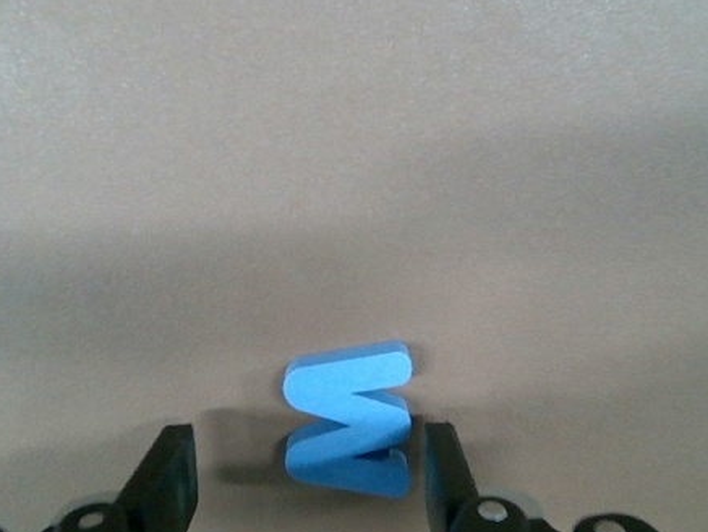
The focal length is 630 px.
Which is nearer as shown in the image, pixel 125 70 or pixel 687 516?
pixel 125 70

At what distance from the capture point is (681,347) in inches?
6.35

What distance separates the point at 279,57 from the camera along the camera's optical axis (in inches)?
5.73

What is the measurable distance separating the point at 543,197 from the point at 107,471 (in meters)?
0.133

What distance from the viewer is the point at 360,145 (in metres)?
0.150

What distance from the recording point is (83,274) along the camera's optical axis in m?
0.157

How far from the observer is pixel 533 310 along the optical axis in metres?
0.159

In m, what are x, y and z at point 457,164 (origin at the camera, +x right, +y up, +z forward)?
(0.025, 0.025, 0.151)

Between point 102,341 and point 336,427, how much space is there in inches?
2.49

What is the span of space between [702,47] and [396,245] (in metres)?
0.087

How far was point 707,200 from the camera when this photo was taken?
15.3 cm

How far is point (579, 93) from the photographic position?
14.7 cm

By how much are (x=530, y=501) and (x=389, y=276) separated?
72 millimetres

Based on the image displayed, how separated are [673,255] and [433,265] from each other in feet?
0.196

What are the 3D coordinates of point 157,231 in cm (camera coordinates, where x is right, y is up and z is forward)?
(-4.9, 0.9, 15.5)

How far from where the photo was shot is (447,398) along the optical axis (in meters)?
0.165

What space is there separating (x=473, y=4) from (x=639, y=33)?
4.0cm

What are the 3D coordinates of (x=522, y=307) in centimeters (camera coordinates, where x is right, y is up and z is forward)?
(4.2, -1.0, 15.9)

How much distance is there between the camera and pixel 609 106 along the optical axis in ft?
0.485

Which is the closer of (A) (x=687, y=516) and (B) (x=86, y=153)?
(B) (x=86, y=153)
